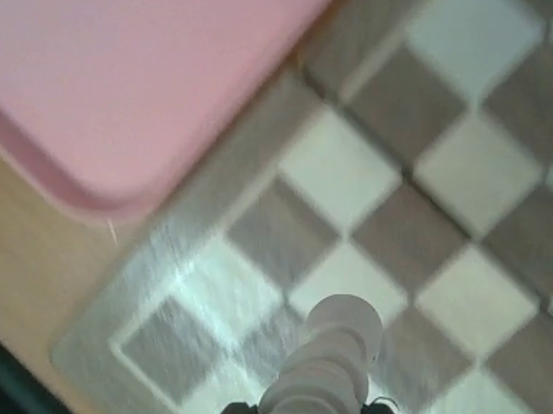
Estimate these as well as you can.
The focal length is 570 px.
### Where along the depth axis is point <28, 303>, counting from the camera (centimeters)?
around 24.4 centimeters

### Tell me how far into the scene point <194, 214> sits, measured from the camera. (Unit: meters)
around 0.198 meters

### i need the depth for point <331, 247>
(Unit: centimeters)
around 18.9 centimeters

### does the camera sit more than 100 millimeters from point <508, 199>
yes

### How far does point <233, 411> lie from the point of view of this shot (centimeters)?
around 8.2 centimeters

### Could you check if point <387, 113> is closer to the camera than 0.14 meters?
no

